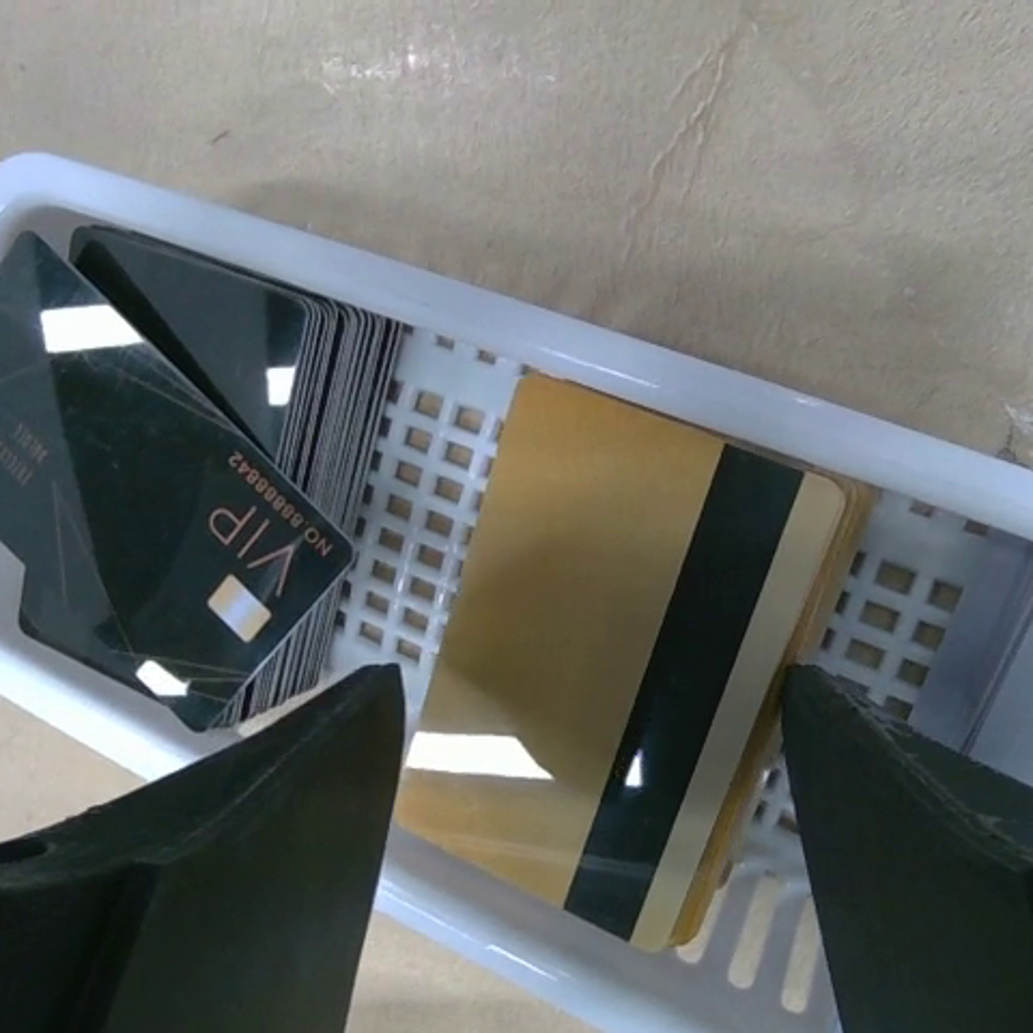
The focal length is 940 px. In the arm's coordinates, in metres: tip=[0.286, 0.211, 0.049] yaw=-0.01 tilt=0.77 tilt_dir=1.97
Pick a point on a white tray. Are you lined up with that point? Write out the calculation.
White tray: pixel (745, 980)
Where the gripper would land, going straight down: (600, 685)
Error right in the image ≈ 0.023 m
Error up in the image ≈ -0.056 m
Image right, in the arm's axes = (cos(yaw), sin(yaw)) = (cos(-0.01), sin(-0.01)) = (1.000, -0.010)
Image up, in the arm's axes = (-sin(yaw), cos(yaw)) = (0.010, 1.000)
Move = error right · image right + error up · image up = 0.023 · (1.000, -0.010) + (-0.056) · (0.010, 1.000) = (0.022, -0.056) m
Goal = tip + move = (0.286, 0.211) + (0.022, -0.056) = (0.308, 0.155) m
Length of the move = √(0.022² + (-0.056)²) = 0.060 m
Lined up (within 0.02 m)? 0.060 ≥ 0.02, so no
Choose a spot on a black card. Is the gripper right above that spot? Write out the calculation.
Black card: pixel (117, 483)
Where the gripper would land, going straight down: (600, 685)
Error right in the image ≈ -0.093 m
Error up in the image ≈ 0.031 m
Image right, in the arm's axes = (cos(yaw), sin(yaw)) = (cos(-0.01), sin(-0.01)) = (1.000, -0.010)
Image up, in the arm's axes = (-sin(yaw), cos(yaw)) = (0.010, 1.000)
Move = error right · image right + error up · image up = -0.093 · (1.000, -0.010) + 0.031 · (0.010, 1.000) = (-0.093, 0.032) m
Goal = tip + move = (0.286, 0.211) + (-0.093, 0.032) = (0.193, 0.243) m
Length of the move = √((-0.093)² + 0.032²) = 0.098 m
Lined up (within 0.02 m)? 0.098 ≥ 0.02, so no
